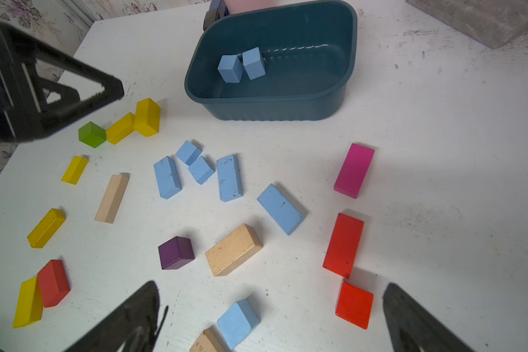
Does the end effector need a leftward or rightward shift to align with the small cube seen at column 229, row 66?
Left, no doubt.

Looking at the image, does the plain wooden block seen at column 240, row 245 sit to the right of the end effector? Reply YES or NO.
NO

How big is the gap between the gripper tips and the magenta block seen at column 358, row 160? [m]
I'd put it at 0.212m.

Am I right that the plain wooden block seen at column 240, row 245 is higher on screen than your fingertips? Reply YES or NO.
YES.

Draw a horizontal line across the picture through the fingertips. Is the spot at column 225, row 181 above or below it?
The spot at column 225, row 181 appears above the fingertips in the picture.

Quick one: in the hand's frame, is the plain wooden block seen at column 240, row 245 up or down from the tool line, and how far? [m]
Move 0.094m down.

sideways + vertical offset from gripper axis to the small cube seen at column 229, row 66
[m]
You'd move 0.074m left and 0.078m up.

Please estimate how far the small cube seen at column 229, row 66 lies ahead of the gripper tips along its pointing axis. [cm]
Close to 33.7cm.

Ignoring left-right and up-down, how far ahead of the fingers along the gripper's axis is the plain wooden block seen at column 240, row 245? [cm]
12.6cm ahead.

